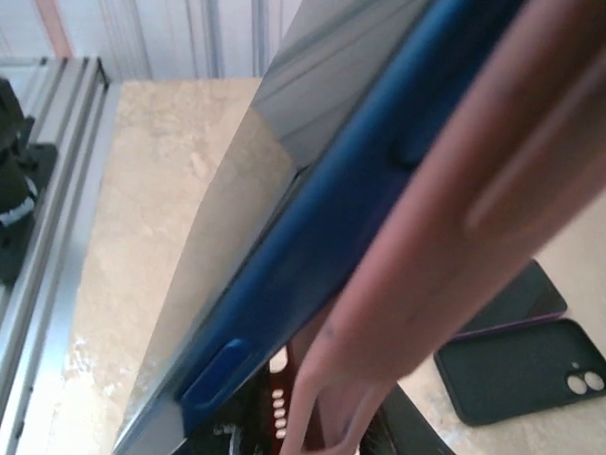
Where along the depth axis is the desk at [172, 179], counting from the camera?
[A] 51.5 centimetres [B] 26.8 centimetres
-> [A]
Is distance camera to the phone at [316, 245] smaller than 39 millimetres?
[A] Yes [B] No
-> [B]
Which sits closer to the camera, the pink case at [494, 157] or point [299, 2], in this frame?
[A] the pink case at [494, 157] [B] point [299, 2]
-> [A]
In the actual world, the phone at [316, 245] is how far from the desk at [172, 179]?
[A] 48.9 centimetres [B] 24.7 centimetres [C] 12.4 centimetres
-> [A]
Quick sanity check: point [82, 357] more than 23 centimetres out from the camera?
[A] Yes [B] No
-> [A]
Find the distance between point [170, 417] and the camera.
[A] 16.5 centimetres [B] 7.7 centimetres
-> [B]
